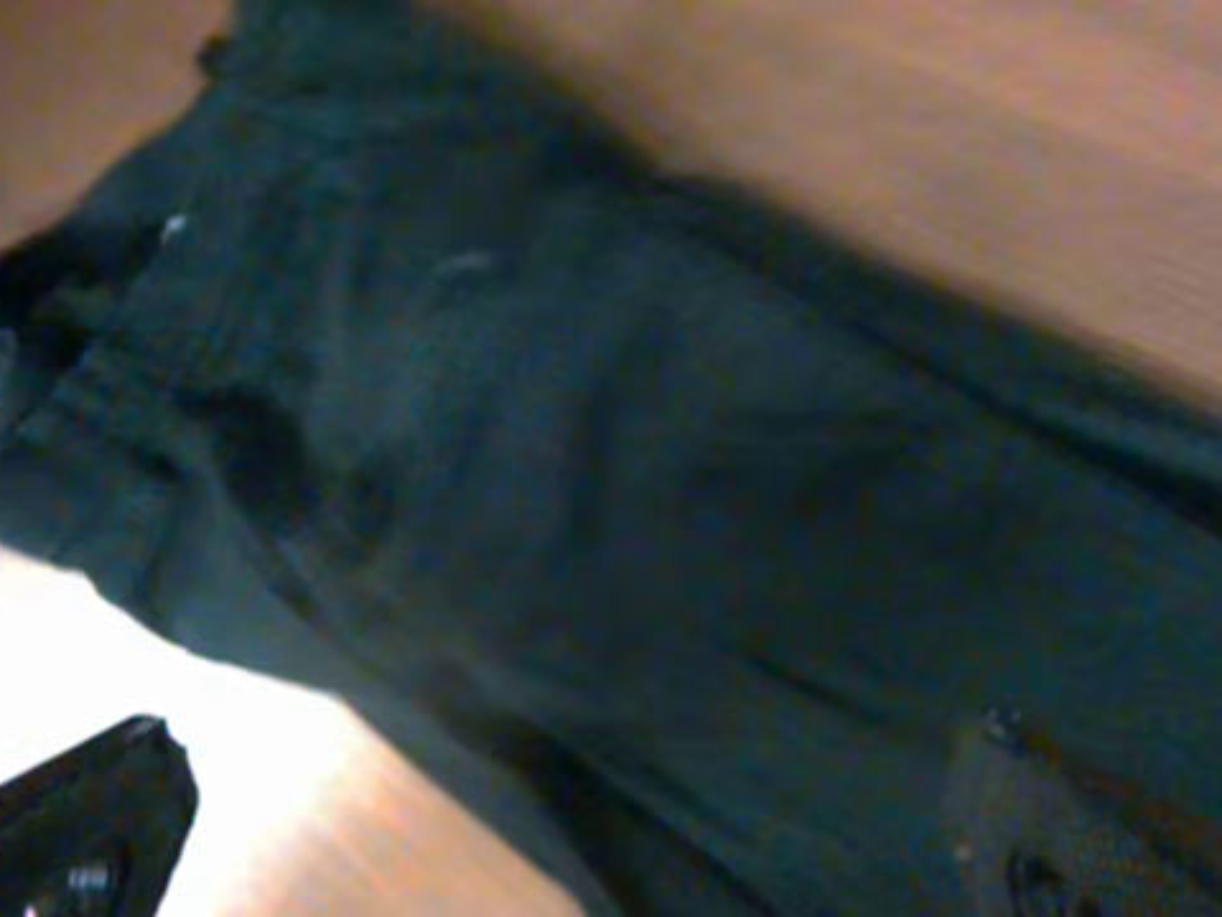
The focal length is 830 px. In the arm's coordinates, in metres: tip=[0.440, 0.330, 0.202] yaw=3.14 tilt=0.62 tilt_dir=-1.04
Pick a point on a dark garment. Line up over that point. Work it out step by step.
Dark garment: at (512, 447)
Spot straight below the gripper: (763, 619)
Gap right in the picture: about -0.083 m
Gap up in the picture: about 0.057 m
Picture right, in the arm's axes = (cos(yaw), sin(yaw)) = (cos(3.14), sin(3.14)) = (-1.000, 0.002)
Picture up, in the arm's axes = (-sin(yaw), cos(yaw)) = (-0.002, -1.000)
Move = gap right * picture right + gap up * picture up = -0.083 * (-1.000, 0.002) + 0.057 * (-0.002, -1.000) = (0.083, -0.057) m
Goal = tip + move = (0.440, 0.330) + (0.083, -0.057) = (0.523, 0.273) m
Length of the move = sqrt(0.083^2 + (-0.057)^2) = 0.101 m
Lined up before moving (within 0.02 m)? 0.101 >= 0.02, so no
